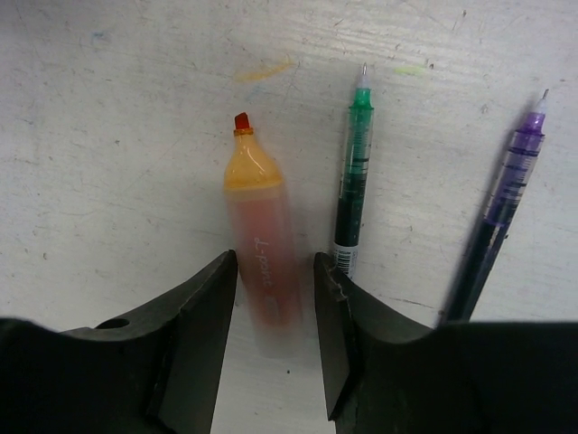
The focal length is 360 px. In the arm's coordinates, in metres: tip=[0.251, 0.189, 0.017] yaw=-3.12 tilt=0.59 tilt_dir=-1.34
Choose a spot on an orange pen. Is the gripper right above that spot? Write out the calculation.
Orange pen: pixel (262, 236)
Where the gripper would land: (274, 261)
Error right in the image ≈ -0.004 m
Error up in the image ≈ 0.014 m
Image right, in the arm's axes = (cos(yaw), sin(yaw)) = (cos(-3.12), sin(-3.12)) = (-1.000, -0.022)
Image up, in the arm's axes = (-sin(yaw), cos(yaw)) = (0.022, -1.000)
Move = error right × image right + error up × image up = -0.004 × (-1.000, -0.022) + 0.014 × (0.022, -1.000) = (0.004, -0.014) m
Goal = tip + move = (0.251, 0.189) + (0.004, -0.014) = (0.255, 0.175) m
Distance to move = √(0.004² + (-0.014)²) = 0.015 m
Lined up (within 0.02 m)? 0.015 < 0.02, so yes
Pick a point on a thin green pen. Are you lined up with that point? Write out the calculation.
Thin green pen: pixel (352, 181)
Where the gripper would land: (274, 261)
Error right in the image ≈ 0.030 m
Error up in the image ≈ 0.036 m
Image right, in the arm's axes = (cos(yaw), sin(yaw)) = (cos(-3.12), sin(-3.12)) = (-1.000, -0.022)
Image up, in the arm's axes = (-sin(yaw), cos(yaw)) = (0.022, -1.000)
Move = error right × image right + error up × image up = 0.030 × (-1.000, -0.022) + 0.036 × (0.022, -1.000) = (-0.029, -0.037) m
Goal = tip + move = (0.251, 0.189) + (-0.029, -0.037) = (0.222, 0.152) m
Distance to move = √((-0.029)² + (-0.037)²) = 0.047 m
Lined up (within 0.02 m)? 0.047 ≥ 0.02, so no
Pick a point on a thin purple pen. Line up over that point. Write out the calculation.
Thin purple pen: pixel (510, 199)
Where the gripper would land: (274, 261)
Error right in the image ≈ 0.086 m
Error up in the image ≈ 0.032 m
Image right, in the arm's axes = (cos(yaw), sin(yaw)) = (cos(-3.12), sin(-3.12)) = (-1.000, -0.022)
Image up, in the arm's axes = (-sin(yaw), cos(yaw)) = (0.022, -1.000)
Move = error right × image right + error up × image up = 0.086 × (-1.000, -0.022) + 0.032 × (0.022, -1.000) = (-0.085, -0.034) m
Goal = tip + move = (0.251, 0.189) + (-0.085, -0.034) = (0.166, 0.155) m
Distance to move = √((-0.085)² + (-0.034)²) = 0.092 m
Already lined up (within 0.02 m)? 0.092 ≥ 0.02, so no
